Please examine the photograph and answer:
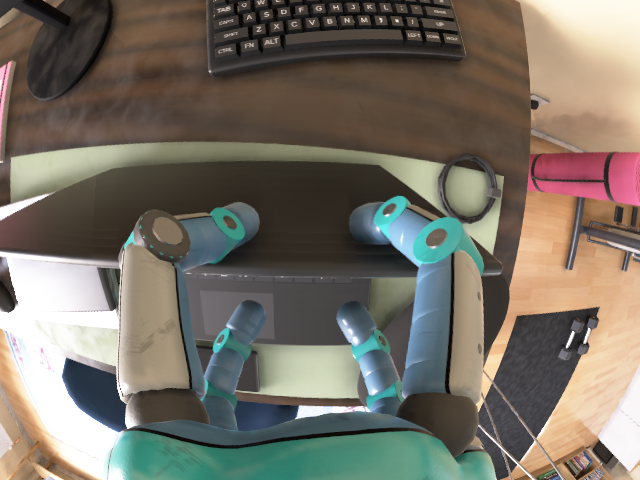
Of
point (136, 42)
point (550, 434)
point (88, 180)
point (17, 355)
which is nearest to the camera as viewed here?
point (88, 180)

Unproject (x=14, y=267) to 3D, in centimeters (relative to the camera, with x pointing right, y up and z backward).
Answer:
(-49.9, -4.5, -27.9)

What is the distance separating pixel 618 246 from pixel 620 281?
0.802 meters

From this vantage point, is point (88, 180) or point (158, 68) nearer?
point (88, 180)

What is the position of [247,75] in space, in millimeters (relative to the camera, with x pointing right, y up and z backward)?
(-84, 190, -289)

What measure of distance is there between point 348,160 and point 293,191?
155 mm

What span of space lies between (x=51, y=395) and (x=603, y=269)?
12.942 ft

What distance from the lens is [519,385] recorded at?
1.351 meters

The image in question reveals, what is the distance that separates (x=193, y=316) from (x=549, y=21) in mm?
774

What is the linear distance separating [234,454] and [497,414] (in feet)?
6.931

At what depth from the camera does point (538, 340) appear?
1.284 metres

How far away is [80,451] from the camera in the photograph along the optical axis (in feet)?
4.501

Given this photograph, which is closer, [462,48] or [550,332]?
[462,48]

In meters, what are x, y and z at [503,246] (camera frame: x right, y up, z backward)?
(0.256, -0.009, -0.347)

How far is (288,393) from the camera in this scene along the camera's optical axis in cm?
37.5

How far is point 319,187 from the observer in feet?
0.626

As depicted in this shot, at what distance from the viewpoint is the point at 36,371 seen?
1.188 metres

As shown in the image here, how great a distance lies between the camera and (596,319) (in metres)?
1.208

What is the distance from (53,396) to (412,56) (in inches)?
104.05

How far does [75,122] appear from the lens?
0.280m

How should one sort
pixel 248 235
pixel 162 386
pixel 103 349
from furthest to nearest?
pixel 103 349
pixel 248 235
pixel 162 386

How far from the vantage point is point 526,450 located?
1570 millimetres

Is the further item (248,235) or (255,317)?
(255,317)
